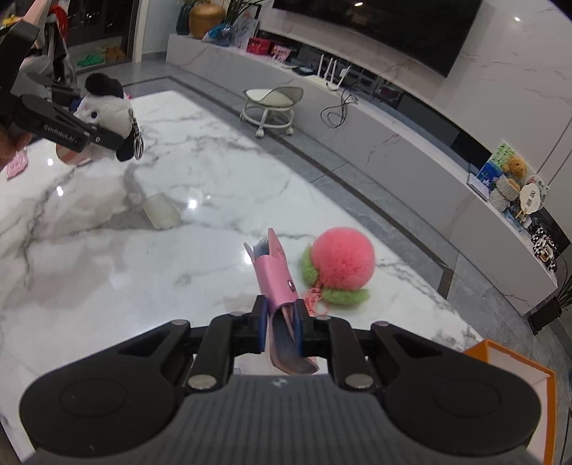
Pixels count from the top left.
[INFO] the surface at (493,334) compared to the surface at (139,116), nearer: the surface at (139,116)
[INFO] the surface at (407,274) depth value: 0.400 m
[INFO] lens-to-surface at (493,248) distance: 1.076 m
[INFO] nearer to lens (the surface at (406,241) / the surface at (242,199)): the surface at (242,199)
